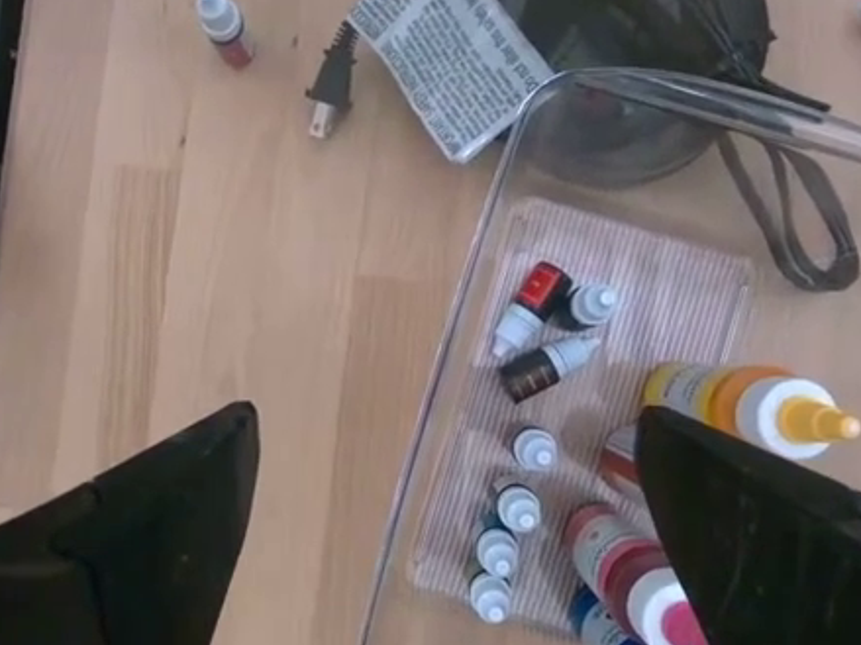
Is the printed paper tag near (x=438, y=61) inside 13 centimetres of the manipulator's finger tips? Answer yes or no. no
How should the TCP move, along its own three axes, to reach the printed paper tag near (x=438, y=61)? 1.3 centimetres to the right; 7.3 centimetres up; 21.3 centimetres forward
